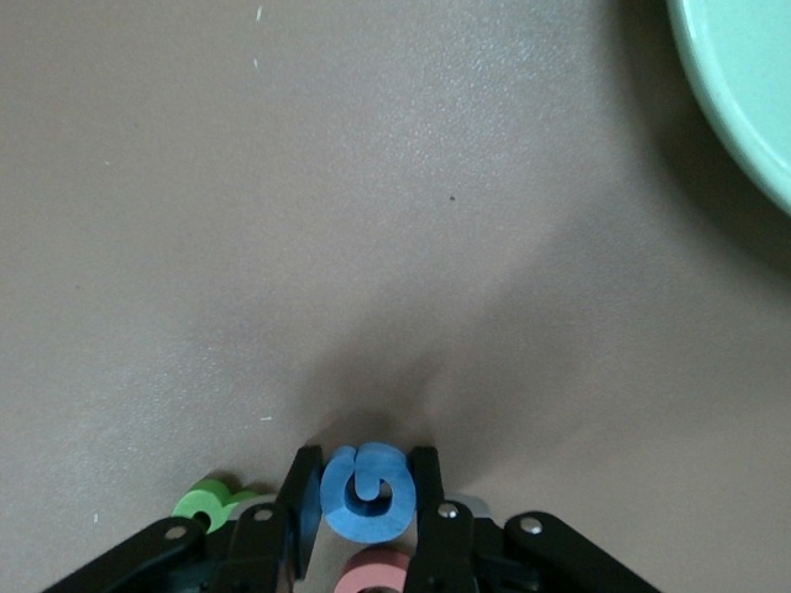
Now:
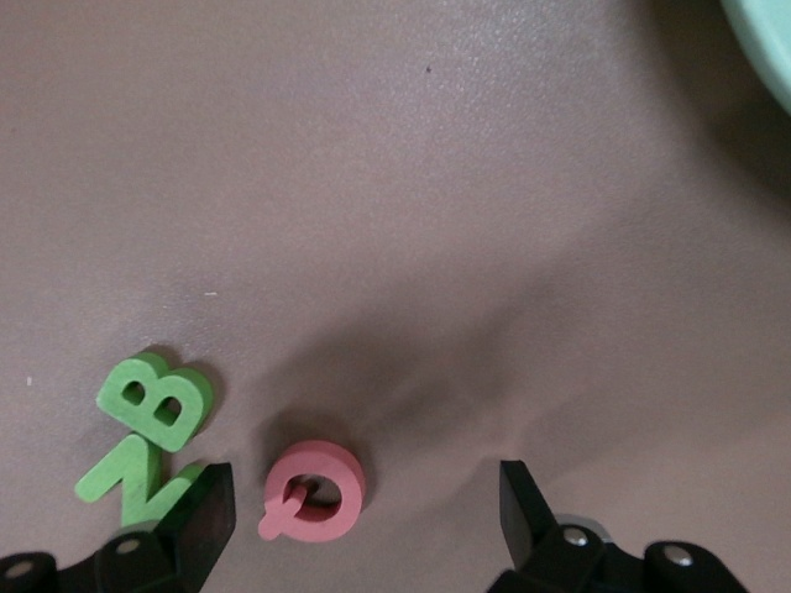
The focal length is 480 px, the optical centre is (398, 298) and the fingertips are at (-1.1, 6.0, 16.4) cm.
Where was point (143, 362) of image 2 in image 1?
[207, 492]
